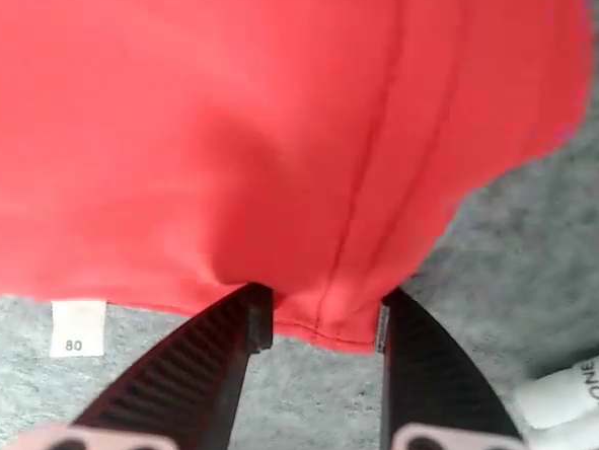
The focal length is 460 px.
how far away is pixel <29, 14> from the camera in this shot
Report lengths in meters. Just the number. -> 0.076
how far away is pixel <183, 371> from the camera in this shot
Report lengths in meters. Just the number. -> 0.094
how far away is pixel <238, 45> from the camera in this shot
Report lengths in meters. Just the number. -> 0.074
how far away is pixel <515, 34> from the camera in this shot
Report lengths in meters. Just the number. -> 0.065
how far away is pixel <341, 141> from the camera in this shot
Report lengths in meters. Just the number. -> 0.084
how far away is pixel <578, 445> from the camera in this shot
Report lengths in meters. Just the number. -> 0.124
